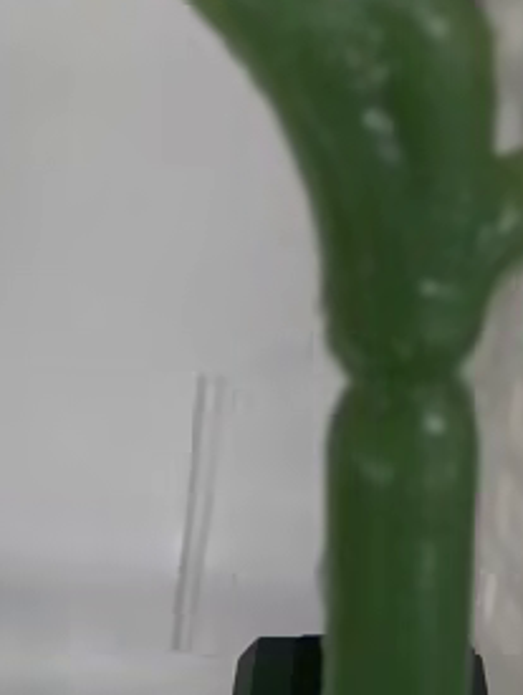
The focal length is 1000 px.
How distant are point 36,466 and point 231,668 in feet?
0.239

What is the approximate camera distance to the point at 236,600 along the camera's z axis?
26.7cm

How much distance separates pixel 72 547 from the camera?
0.852 feet

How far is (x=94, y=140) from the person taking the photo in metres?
0.229

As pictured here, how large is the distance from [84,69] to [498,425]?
13.2 centimetres

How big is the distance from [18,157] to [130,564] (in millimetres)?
104

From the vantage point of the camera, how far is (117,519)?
0.847 ft

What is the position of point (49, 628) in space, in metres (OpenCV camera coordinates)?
(-0.052, 0.068, 0.266)

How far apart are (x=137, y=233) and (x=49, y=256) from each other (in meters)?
0.021

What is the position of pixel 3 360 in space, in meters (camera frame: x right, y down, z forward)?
(-0.061, 0.002, 0.244)

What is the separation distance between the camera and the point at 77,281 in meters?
0.239

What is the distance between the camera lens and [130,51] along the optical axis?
0.223 meters

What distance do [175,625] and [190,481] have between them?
0.039m

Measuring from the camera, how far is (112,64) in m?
0.224

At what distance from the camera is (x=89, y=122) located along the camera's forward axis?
227 mm

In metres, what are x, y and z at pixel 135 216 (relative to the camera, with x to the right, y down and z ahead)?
(-0.030, -0.031, 0.235)

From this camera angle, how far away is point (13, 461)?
0.827 feet
